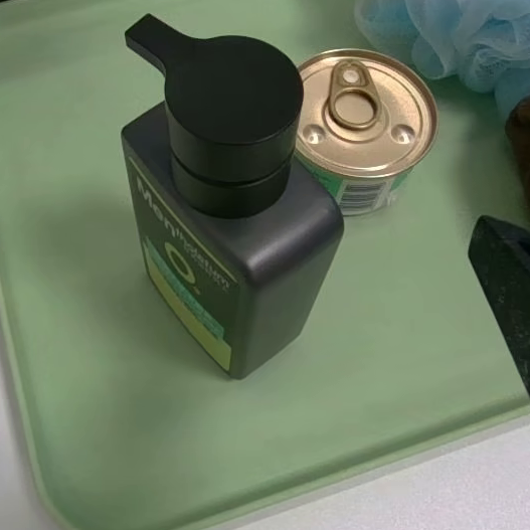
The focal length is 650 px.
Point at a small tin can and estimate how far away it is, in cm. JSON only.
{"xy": [367, 122], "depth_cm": 26.9}
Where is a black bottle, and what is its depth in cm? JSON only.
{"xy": [237, 214], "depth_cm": 16.9}
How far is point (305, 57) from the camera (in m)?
0.33
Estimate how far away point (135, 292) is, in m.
0.27
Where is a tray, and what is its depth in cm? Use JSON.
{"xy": [170, 446], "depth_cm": 24.4}
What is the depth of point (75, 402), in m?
0.25
